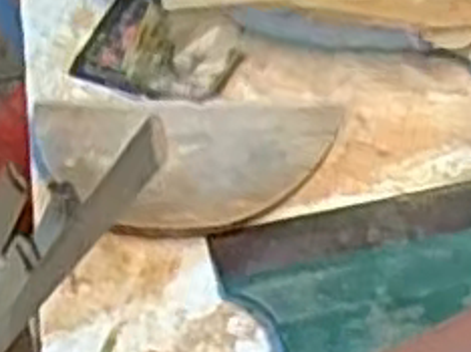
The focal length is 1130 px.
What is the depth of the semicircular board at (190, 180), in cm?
75.7
